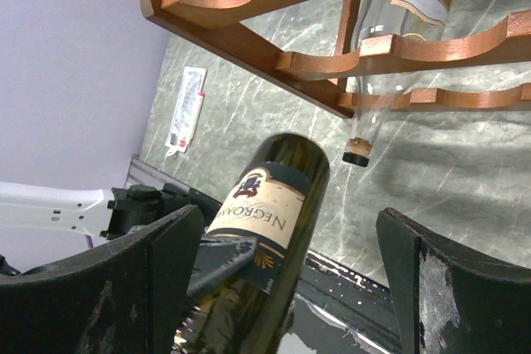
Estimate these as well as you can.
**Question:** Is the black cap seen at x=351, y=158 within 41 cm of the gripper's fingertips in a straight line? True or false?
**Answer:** True.

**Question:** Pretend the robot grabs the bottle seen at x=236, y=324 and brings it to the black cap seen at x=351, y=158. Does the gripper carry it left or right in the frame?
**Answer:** Right.

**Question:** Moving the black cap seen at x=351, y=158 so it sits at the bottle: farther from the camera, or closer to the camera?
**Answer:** Closer.

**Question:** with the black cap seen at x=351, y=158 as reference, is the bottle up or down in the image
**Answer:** Down.

